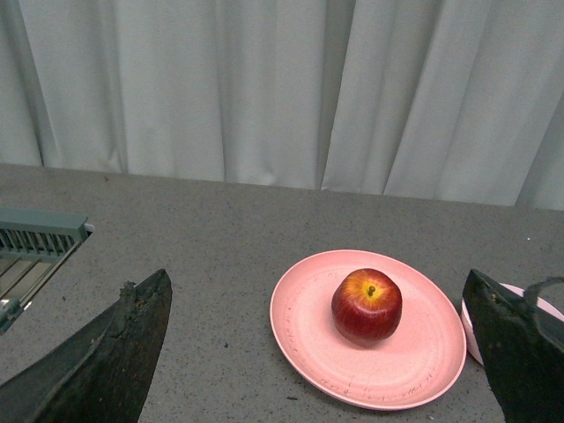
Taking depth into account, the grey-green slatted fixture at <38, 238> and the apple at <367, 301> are 22.4 in apart.
